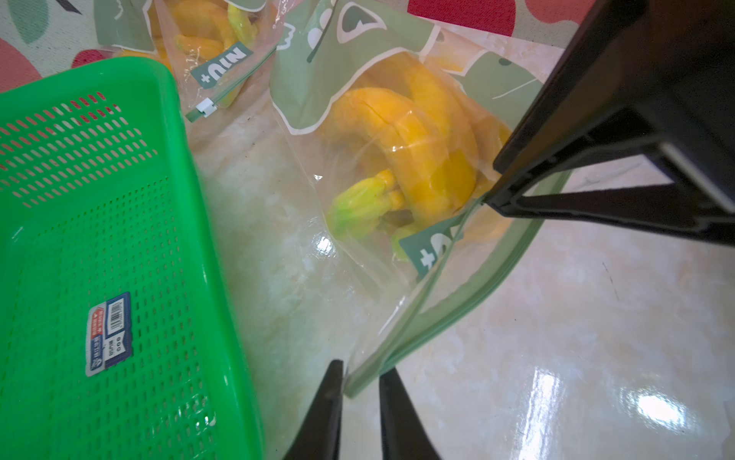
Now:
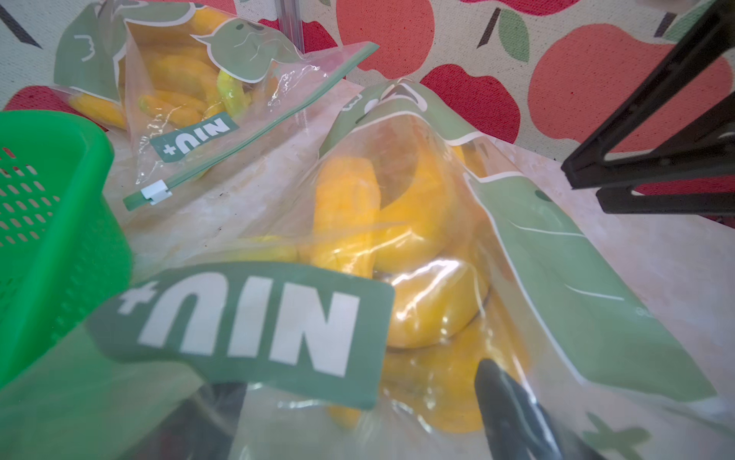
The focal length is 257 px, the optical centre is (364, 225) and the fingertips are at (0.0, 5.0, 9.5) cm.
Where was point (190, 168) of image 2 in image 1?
[224, 88]
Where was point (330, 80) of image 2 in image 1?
out of view
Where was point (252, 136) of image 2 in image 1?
[265, 56]
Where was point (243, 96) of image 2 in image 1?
[250, 27]
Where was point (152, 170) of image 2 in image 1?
[197, 96]
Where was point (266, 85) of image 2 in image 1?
[268, 11]
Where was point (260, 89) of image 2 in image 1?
[264, 16]
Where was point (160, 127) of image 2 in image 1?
[195, 60]
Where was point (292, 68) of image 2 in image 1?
out of view
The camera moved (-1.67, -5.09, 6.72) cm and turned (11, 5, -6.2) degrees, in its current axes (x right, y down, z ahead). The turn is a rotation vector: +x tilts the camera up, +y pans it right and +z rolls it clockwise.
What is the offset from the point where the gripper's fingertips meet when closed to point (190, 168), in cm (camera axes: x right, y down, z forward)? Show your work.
Match in image 1: (224, 88)
Lens distortion: small, but non-square pixels can throw off triangulation
Estimated depth ~ 18.7 cm
Right of the camera ~ -12.6 cm
Down from the camera ~ -3.9 cm
From the fingertips = (right, down, depth) - fingertips = (-12.6, -3.9, 18.7) - (0.0, 5.0, 9.5) = (-12.6, -8.9, 9.2) cm
Would closing now pinch that exact spot? no
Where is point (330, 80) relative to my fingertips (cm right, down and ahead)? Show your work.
Match in image 1: out of view, so can't triangulate
Estimated depth ~ 24.3 cm
Right of the camera ~ -3.2 cm
Down from the camera ~ -12.8 cm
From the fingertips = (right, down, depth) - fingertips = (-3.2, -12.8, 24.3) - (0.0, 5.0, 9.5) = (-3.2, -17.8, 14.8) cm
Would closing now pinch that exact spot? no
